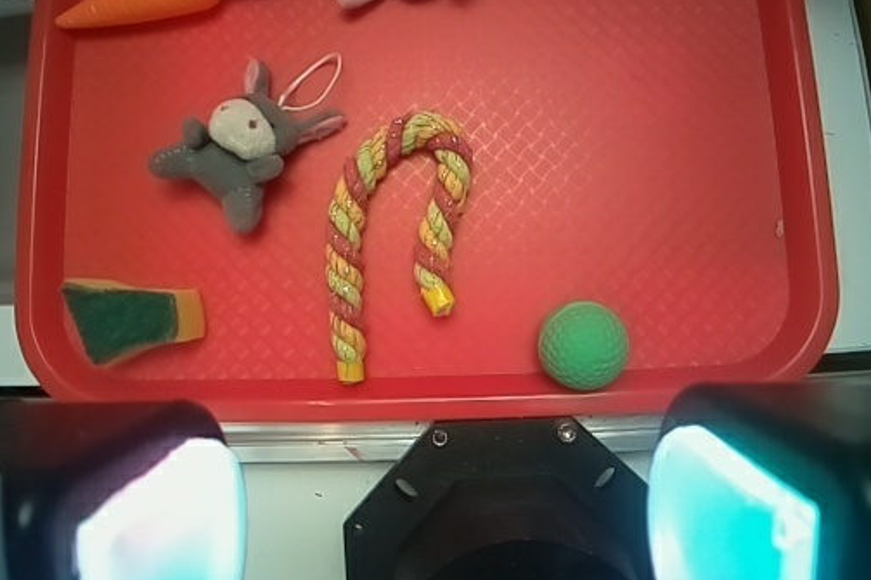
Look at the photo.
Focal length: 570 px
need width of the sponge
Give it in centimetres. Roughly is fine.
About 3 cm across.
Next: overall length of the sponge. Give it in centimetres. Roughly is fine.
6 cm or so.
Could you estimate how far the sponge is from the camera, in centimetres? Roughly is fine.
26 cm or so.
